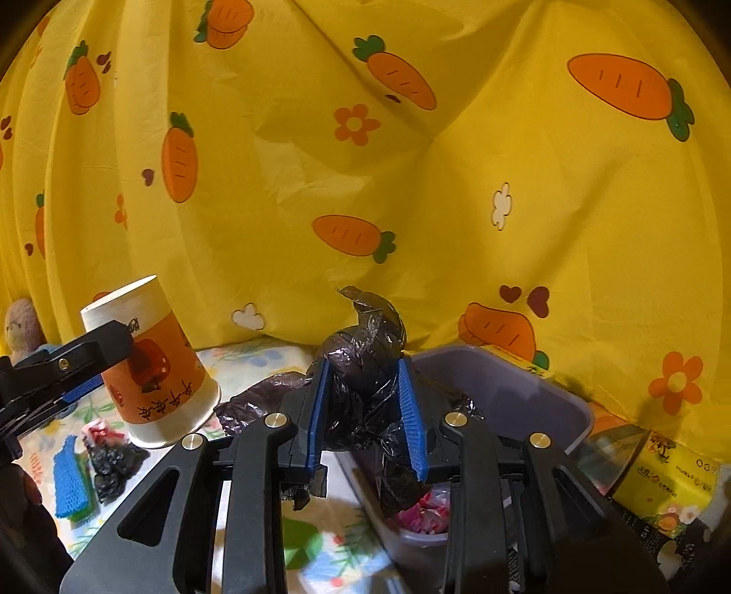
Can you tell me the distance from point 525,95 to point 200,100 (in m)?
0.547

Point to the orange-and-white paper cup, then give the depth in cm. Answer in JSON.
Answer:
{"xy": [156, 361], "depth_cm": 10.7}

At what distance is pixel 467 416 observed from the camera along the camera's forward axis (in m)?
0.076

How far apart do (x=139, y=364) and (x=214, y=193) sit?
1.371 feet

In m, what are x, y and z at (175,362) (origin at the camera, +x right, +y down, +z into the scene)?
(-0.094, 0.032, 0.116)

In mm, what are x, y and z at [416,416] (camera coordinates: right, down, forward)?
(16, 35, 80)

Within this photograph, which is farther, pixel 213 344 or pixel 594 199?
pixel 213 344

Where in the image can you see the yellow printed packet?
(672, 480)

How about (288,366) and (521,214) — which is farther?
(288,366)

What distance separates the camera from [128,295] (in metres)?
0.098

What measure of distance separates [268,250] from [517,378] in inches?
18.27

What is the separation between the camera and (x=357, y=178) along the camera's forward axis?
0.506 meters

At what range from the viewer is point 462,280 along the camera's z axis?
49.4 cm

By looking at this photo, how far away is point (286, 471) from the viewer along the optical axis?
0.204 feet

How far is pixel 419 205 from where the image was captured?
53.2 centimetres

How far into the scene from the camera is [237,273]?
0.464 meters

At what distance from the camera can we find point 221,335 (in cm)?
50.4

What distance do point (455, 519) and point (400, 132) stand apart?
1.806ft

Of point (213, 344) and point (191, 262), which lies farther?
point (213, 344)
